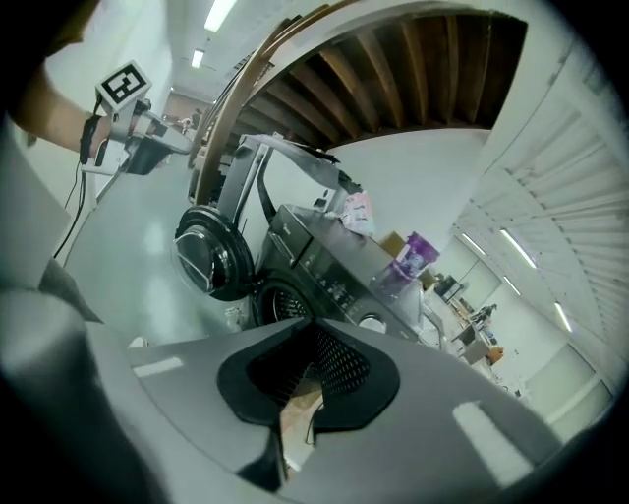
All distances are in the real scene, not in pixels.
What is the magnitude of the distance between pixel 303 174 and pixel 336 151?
151.4 cm

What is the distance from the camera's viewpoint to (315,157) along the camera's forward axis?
724mm

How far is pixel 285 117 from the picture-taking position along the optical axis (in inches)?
51.85

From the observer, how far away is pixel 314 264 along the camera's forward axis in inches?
16.35

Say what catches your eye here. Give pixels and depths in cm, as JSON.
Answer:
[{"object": "open door", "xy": [212, 250], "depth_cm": 53.9}]

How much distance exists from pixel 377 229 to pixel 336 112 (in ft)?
4.431

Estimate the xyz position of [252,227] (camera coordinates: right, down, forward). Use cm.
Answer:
(-37.1, -10.9, 82.1)

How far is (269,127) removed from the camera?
1471 mm

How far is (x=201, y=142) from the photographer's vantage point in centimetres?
206.7

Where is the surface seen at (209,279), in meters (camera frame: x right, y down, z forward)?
(-0.453, 0.138, 0.550)

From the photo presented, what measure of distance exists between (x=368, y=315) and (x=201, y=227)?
0.676 meters

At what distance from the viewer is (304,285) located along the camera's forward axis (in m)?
0.442

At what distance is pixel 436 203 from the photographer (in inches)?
50.85

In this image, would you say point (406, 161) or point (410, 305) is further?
point (406, 161)

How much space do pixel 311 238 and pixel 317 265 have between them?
0.078 metres

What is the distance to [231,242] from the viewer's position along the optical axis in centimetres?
53.9

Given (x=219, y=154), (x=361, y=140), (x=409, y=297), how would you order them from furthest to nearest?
(x=361, y=140), (x=219, y=154), (x=409, y=297)
